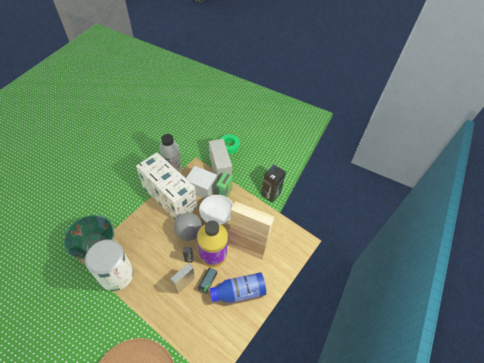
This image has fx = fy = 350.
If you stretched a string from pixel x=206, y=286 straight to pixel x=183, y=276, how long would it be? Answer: 6.3 centimeters
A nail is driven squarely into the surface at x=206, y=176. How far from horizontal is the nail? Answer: 90 degrees
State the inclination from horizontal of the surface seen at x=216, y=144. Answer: 0 degrees
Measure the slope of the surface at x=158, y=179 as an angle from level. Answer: 0 degrees
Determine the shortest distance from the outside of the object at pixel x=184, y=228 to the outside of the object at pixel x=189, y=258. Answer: 2.7 centimeters
